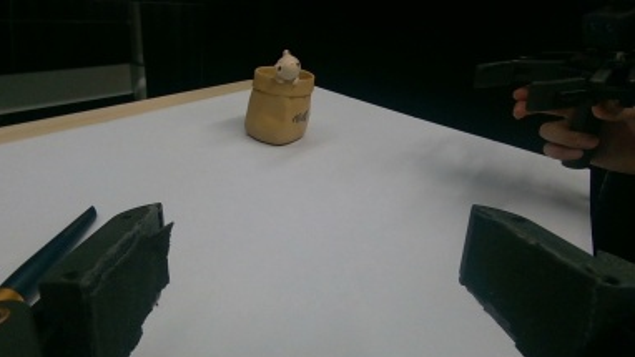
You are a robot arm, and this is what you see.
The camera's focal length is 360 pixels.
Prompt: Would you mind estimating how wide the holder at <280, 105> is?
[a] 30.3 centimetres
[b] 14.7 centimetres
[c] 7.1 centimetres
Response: c

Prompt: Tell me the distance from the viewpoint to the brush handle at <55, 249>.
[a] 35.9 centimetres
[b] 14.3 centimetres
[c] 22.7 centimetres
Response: c

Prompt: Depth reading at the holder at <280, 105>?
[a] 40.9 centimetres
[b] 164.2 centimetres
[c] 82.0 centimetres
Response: a

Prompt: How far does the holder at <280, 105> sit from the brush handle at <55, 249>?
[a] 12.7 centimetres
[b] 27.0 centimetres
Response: b

